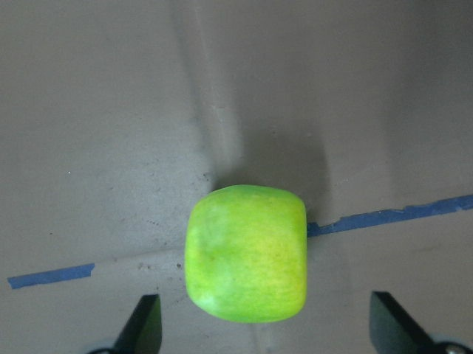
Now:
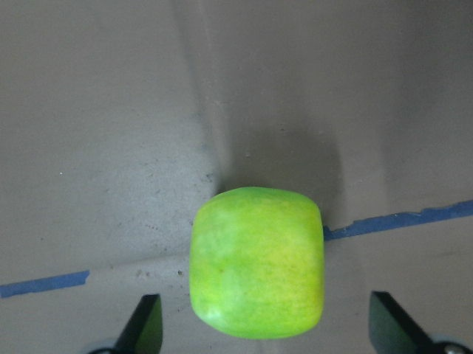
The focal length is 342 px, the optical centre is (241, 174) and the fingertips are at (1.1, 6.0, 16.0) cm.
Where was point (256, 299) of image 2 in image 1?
[244, 284]
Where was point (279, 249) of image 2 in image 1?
[265, 239]
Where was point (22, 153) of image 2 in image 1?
[33, 153]
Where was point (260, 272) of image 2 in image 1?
[247, 260]
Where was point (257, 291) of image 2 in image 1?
[245, 277]
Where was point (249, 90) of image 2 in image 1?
[243, 96]
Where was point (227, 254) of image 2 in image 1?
[218, 243]
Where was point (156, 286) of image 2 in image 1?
[156, 278]
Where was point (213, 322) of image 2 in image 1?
[206, 306]
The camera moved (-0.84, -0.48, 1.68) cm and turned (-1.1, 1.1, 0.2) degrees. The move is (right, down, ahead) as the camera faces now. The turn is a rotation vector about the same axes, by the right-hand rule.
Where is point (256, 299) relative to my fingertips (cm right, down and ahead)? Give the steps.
In image 1: (244, 284)
Lens distortion: small
Corrected for the turn = (244, 284) rotated by (1.1, -1.1, -0.2) degrees = (238, 277)
Shift in y = 277 - 299 = -22 px
Pixels from centre = 277 - 174 = 103 px
Depth = (focal length * move down - pixels from centre * move ahead) / shift = (342 * (-0.48) - 103 * 1.68) / (-22) = (-164.16 - 173.04) / (-22) = -337.2 / (-22) = 15.3 cm
Right of the camera = (x - centre x) * depth / focal length = (256 - 241) * 15.3 / 342 = 0.7 cm
Down from the camera = (y - centre y) * depth / focal length = (299 - 174) * 15.3 / 342 = 5.6 cm
Offset = (right, down, depth) - fingertips = (0.7, 5.6, 15.3) - (1.1, 6.0, 16.0) = (-0.4, -0.4, -0.7) cm
Is that point where the fingertips would close? yes
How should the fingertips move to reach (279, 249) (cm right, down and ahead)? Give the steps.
In image 1: (265, 239)
Lens distortion: small
Corrected for the turn = (265, 239) rotated by (1.1, -1.1, -0.2) degrees = (259, 232)
Shift in x = 259 - 279 = -20 px
Pixels from centre = 259 - 241 = 18 px
Depth = (focal length * move right - pixels from centre * move ahead) / shift = (342 * (-0.84) - 18 * 1.68) / (-20) = (-287.28 - 30.24) / (-20) = -317.52 / (-20) = 15.9 cm
Right of the camera = (x - centre x) * depth / focal length = (279 - 241) * 15.9 / 342 = 1.8 cm
Down from the camera = (y - centre y) * depth / focal length = (249 - 174) * 15.9 / 342 = 3.5 cm
Offset = (right, down, depth) - fingertips = (1.8, 3.5, 15.9) - (1.1, 6.0, 16.0) = (0.7, -2.5, -0.1) cm
Is that point where the fingertips would close? no
